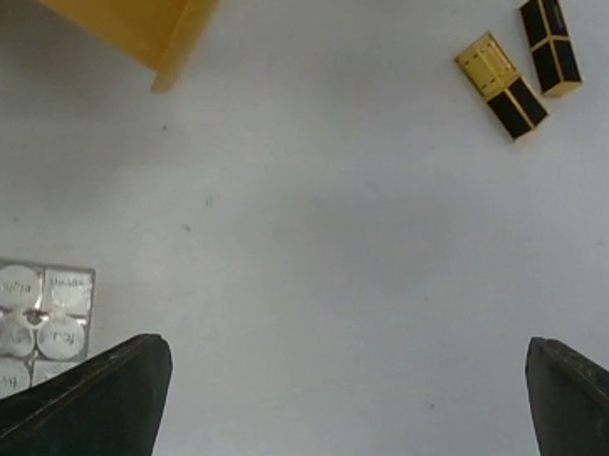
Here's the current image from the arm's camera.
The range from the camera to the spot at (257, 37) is 16 inches.
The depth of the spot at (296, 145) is 15 inches.
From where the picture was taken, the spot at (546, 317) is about 17 inches away.
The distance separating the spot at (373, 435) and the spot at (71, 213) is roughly 8 inches.
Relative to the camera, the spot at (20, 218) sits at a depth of 13 inches.
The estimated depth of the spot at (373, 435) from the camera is 14 inches.
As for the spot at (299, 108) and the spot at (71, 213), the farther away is the spot at (299, 108).
